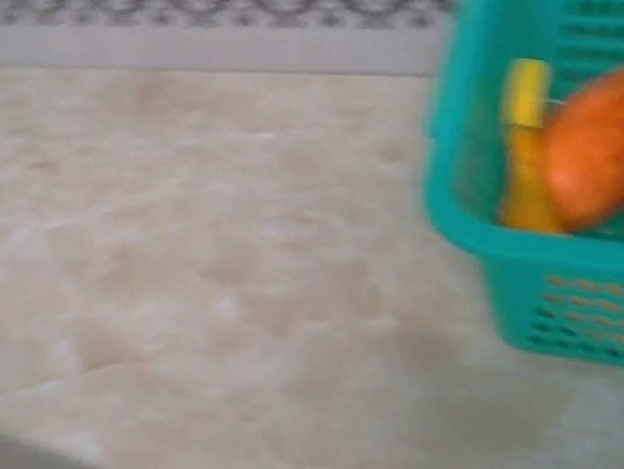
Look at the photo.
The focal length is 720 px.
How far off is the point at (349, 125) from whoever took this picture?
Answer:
approx. 47.0 centimetres
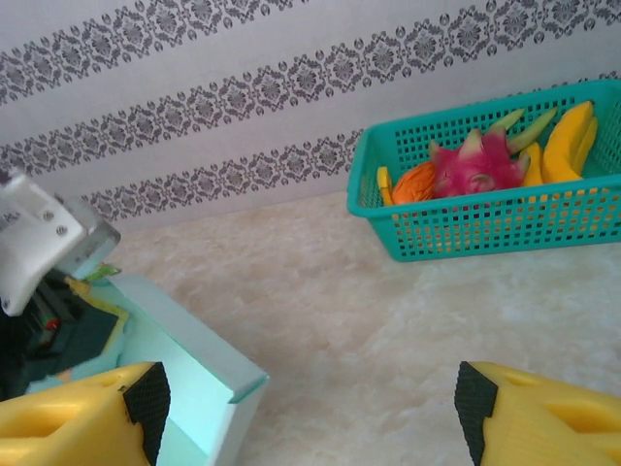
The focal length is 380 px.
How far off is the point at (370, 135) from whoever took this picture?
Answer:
approx. 59.7 centimetres
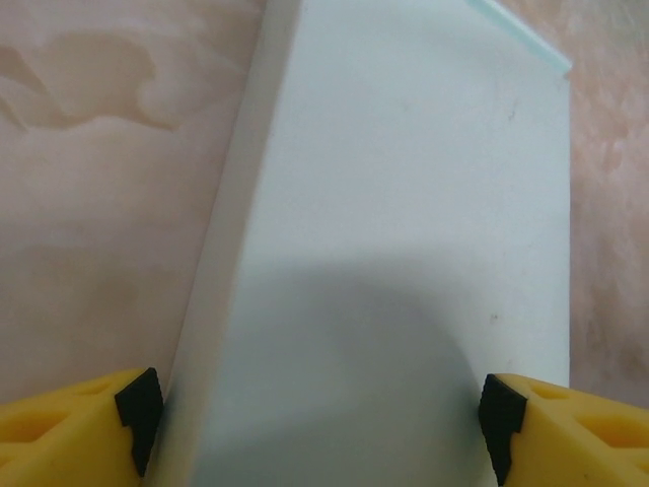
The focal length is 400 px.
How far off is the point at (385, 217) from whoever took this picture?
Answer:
approx. 8.9 centimetres
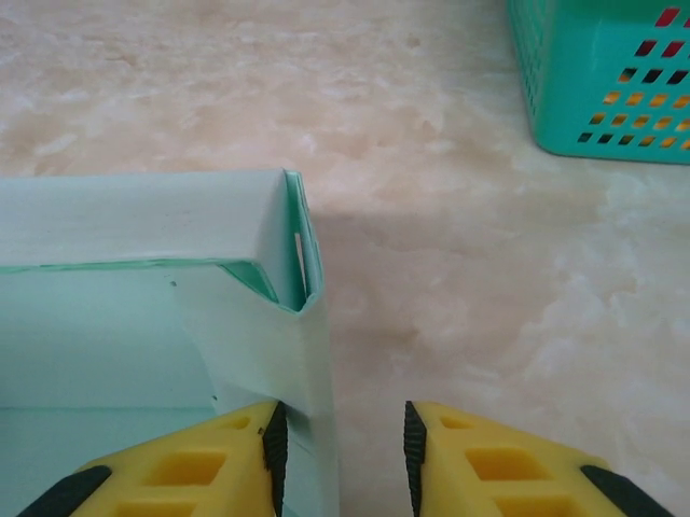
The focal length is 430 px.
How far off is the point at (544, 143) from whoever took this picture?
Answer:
approx. 24.1 centimetres
